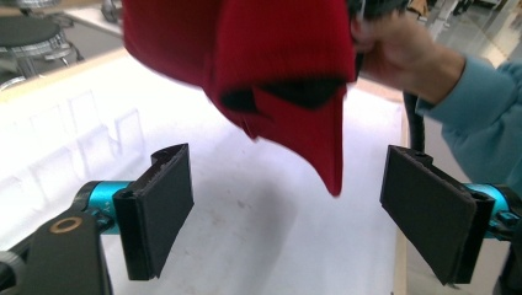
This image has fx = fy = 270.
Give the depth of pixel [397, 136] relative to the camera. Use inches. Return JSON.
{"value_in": 17.2}
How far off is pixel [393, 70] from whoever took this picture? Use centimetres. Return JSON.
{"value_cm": 27.0}
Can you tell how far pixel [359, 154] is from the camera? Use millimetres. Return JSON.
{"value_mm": 385}
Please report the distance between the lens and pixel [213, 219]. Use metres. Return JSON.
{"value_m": 0.268}
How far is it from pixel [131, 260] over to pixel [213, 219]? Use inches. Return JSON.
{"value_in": 7.9}
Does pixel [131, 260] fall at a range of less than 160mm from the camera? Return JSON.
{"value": true}
